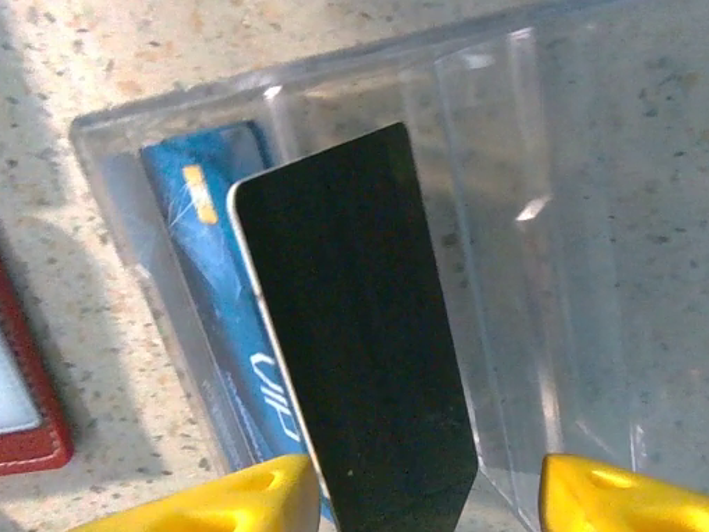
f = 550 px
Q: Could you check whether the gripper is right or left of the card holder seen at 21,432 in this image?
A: Right
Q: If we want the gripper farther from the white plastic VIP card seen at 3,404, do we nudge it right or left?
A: Right
